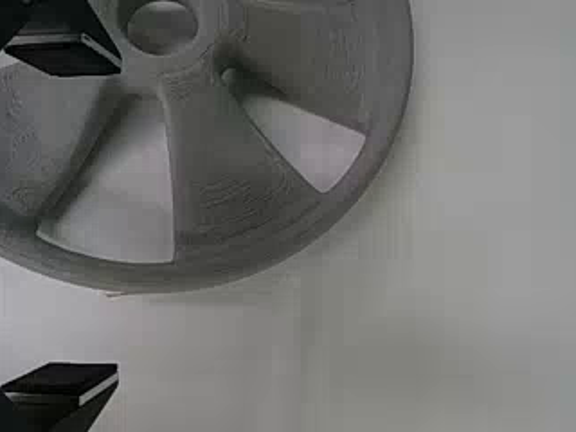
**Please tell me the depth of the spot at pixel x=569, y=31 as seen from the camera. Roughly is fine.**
about 0.29 m

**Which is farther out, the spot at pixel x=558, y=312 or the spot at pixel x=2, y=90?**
the spot at pixel x=558, y=312

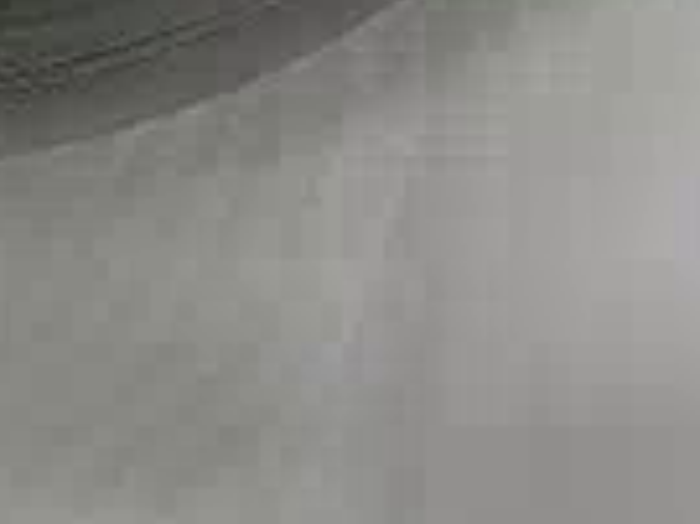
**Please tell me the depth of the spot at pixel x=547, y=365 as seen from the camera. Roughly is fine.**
about 0.20 m

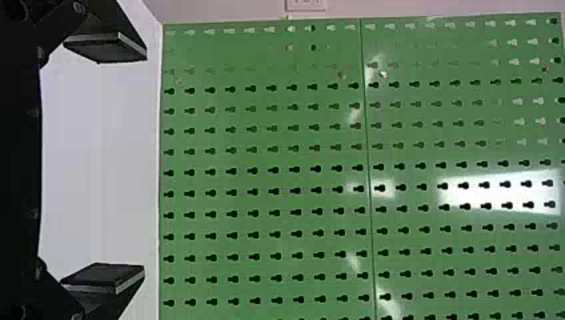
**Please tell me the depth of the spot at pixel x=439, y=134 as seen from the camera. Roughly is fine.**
about 0.70 m

